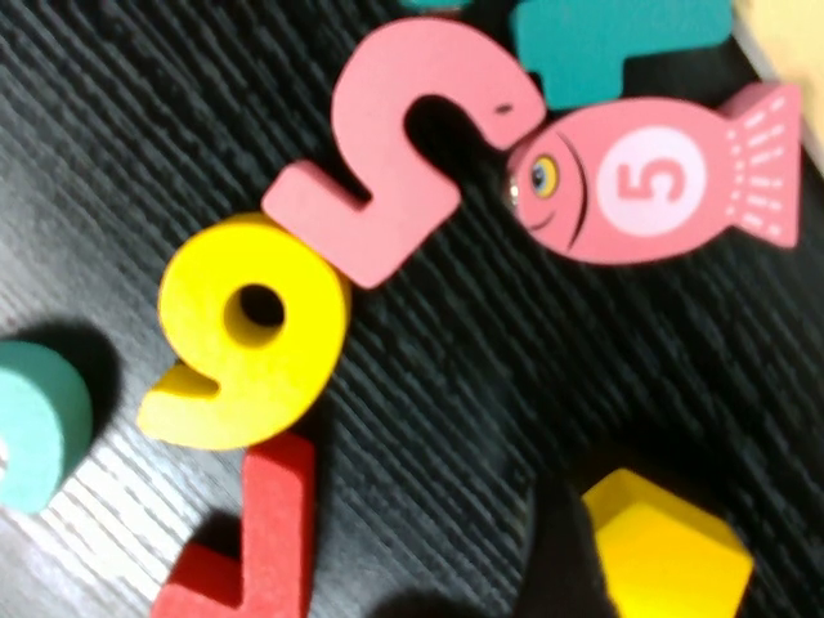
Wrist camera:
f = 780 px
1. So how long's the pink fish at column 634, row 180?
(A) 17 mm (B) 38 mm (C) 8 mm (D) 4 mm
B
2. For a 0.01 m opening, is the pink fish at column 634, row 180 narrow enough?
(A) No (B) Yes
A
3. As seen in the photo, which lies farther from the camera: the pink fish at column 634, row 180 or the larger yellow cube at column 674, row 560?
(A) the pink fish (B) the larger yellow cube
B
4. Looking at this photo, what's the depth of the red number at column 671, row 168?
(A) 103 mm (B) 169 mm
A
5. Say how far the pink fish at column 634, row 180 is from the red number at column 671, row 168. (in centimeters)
0.5 cm
